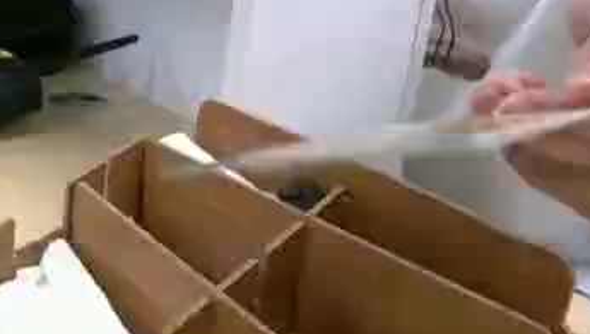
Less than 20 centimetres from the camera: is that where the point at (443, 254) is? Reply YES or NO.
NO
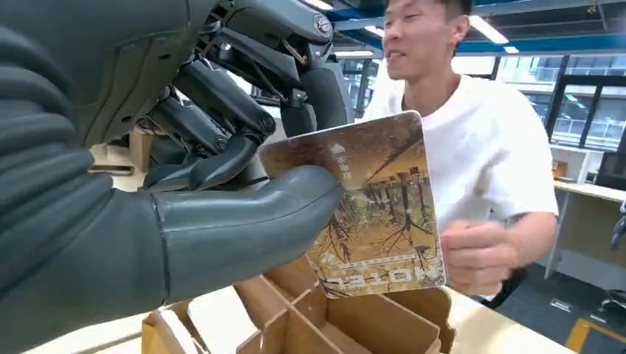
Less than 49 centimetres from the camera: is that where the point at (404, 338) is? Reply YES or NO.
YES
